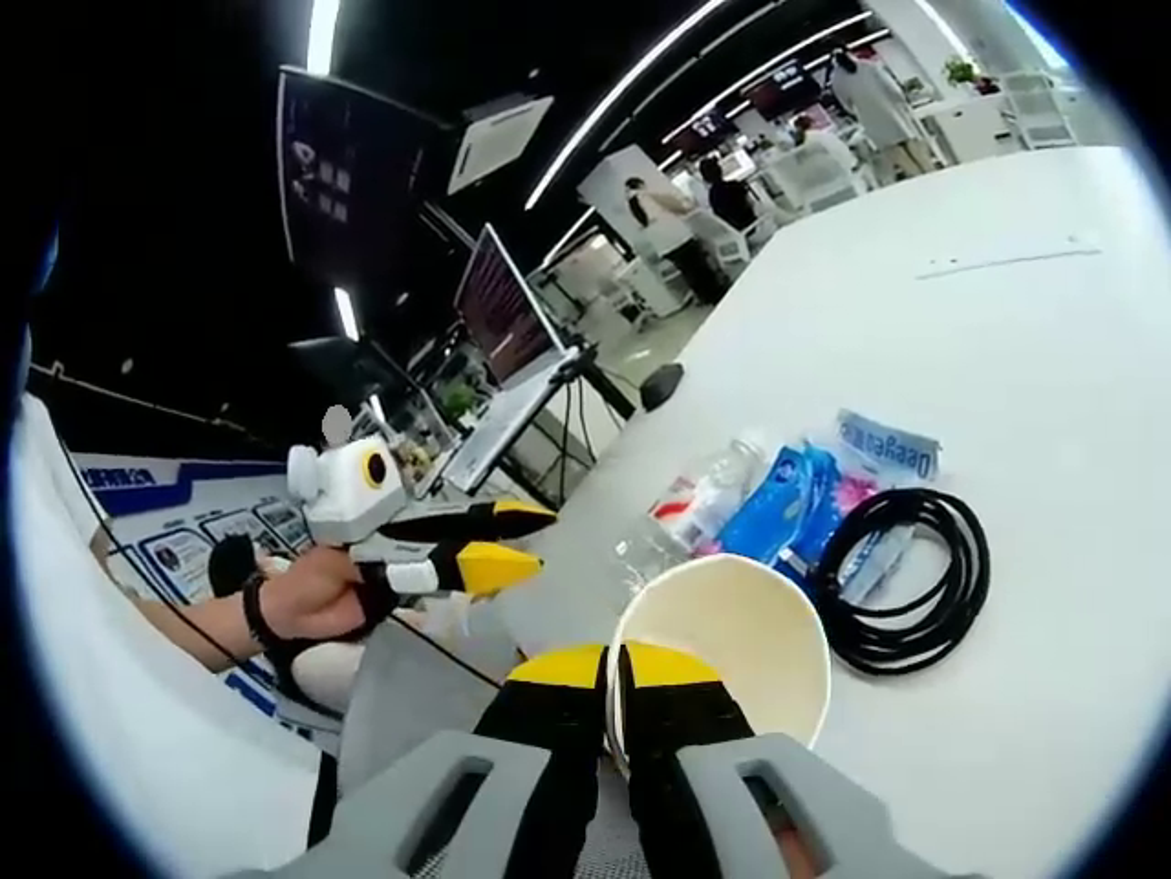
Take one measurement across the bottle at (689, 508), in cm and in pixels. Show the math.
True size ≈ 5.1 cm
Edge pixels: (668, 489), (716, 534)
Size in the image = sqrt((716 - 668)^2 + (534 - 489)^2) = 66 px
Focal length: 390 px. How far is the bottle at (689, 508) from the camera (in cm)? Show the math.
Distance from the camera = focal length * true size / size in the image = 390 * 5.1 / 66 = 30.1 cm
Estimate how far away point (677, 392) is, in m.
0.577
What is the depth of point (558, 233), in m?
4.733
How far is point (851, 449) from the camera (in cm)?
24.2
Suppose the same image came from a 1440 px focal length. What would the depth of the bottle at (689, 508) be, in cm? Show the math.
Distance from the camera = focal length * true size / size in the image = 1440 * 5.1 / 66 = 111.3 cm
